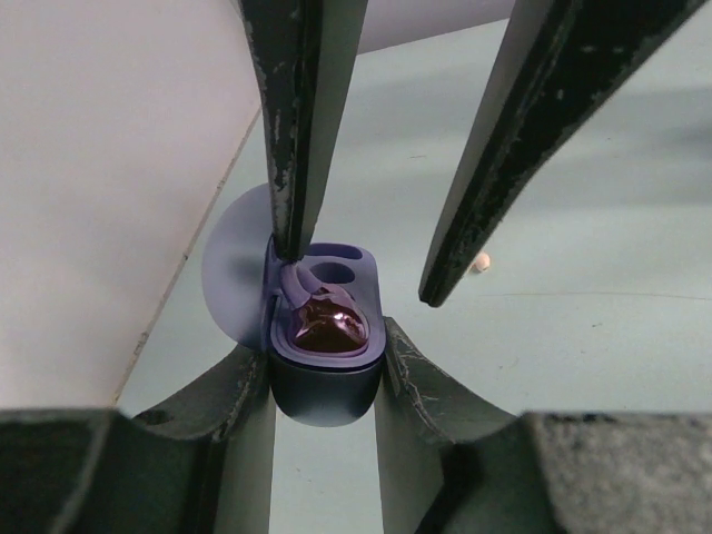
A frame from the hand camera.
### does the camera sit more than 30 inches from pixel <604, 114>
nope

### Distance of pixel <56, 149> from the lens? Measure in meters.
Around 0.543 meters.

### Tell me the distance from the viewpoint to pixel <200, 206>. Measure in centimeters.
73.2 centimeters, roughly.

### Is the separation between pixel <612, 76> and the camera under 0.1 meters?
yep

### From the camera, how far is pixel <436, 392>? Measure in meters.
0.091 meters or so.

